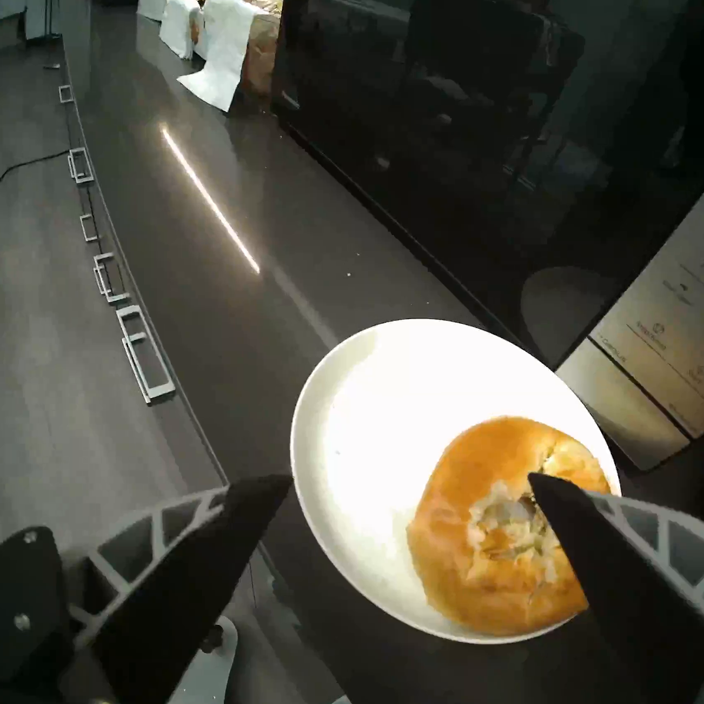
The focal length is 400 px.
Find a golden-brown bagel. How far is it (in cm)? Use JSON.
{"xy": [493, 571], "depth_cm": 15.4}
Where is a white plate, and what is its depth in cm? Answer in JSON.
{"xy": [383, 405], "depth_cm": 23.1}
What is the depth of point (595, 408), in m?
0.25
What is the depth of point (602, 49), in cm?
17.4
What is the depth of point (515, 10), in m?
0.20
